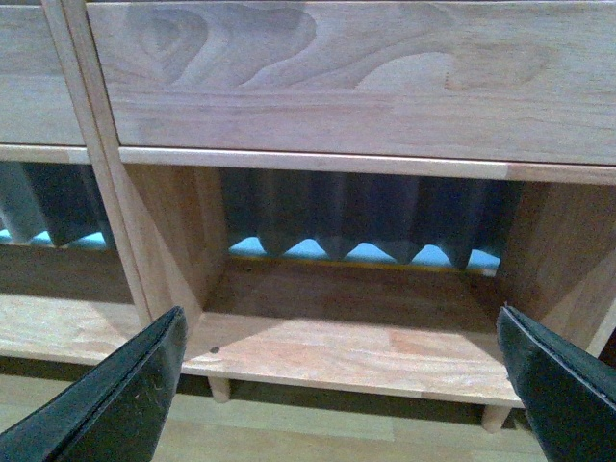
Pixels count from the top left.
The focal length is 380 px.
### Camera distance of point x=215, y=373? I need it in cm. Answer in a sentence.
That's 58.8 centimeters.

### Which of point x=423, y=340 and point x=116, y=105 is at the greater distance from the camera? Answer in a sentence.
Point x=423, y=340, it's more distant.

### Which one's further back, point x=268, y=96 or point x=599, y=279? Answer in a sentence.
My answer is point x=599, y=279.

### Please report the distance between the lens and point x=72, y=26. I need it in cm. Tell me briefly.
Somewhere near 33.3 centimeters.

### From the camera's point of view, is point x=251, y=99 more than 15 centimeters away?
yep

